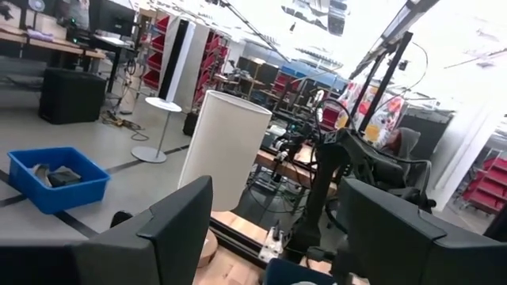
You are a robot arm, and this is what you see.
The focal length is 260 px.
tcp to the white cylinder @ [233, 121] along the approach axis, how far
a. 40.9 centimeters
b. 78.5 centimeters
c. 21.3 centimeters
a
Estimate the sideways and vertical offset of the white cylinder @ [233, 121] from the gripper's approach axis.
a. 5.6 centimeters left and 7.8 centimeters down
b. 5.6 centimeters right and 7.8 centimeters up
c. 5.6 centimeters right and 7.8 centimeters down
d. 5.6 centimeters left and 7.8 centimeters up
a
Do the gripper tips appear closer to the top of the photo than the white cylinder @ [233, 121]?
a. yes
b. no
b
